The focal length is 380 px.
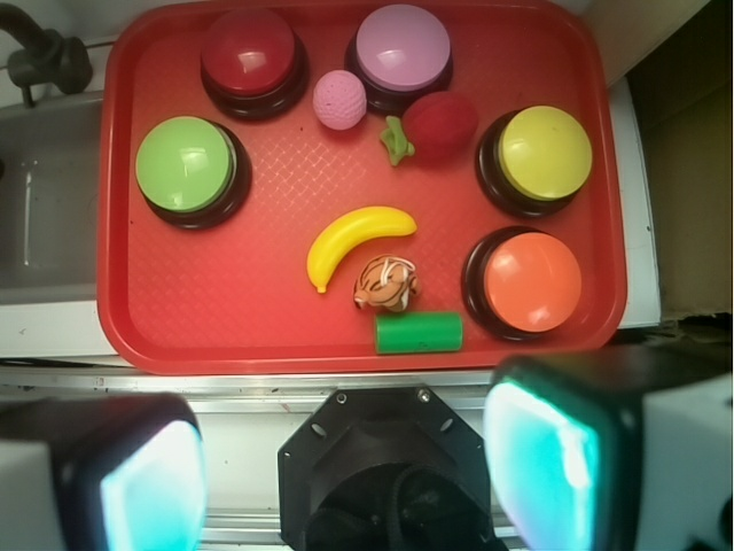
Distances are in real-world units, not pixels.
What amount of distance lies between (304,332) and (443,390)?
0.370ft

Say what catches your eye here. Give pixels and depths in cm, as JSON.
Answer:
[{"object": "tiger", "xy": [387, 284], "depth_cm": 24.4}, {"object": "tray", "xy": [231, 333], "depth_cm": 28.9}, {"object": "banana", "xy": [353, 241], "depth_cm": 27.7}, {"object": "orange button", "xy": [530, 284], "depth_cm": 26.1}, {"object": "green block", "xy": [419, 331], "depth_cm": 26.8}, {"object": "yellow button", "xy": [541, 155], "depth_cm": 26.2}]

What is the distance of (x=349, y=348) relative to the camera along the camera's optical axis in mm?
287

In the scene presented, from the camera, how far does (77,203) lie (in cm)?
29.5

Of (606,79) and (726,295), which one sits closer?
(726,295)

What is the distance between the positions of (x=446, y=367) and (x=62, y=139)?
36.4 centimetres

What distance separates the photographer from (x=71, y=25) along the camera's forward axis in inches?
11.41

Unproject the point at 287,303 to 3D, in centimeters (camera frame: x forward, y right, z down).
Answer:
(29.0, -4.7, 1.7)

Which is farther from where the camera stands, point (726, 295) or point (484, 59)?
point (484, 59)

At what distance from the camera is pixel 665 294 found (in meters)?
0.298

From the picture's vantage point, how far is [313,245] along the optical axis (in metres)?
0.281

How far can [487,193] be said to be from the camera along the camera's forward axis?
0.292 m

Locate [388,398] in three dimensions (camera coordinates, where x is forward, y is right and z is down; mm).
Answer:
(267, 28, 83)

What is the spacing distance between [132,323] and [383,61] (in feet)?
0.896

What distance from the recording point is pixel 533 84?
305 millimetres

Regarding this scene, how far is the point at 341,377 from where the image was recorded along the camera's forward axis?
279mm

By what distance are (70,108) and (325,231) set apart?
0.805 ft
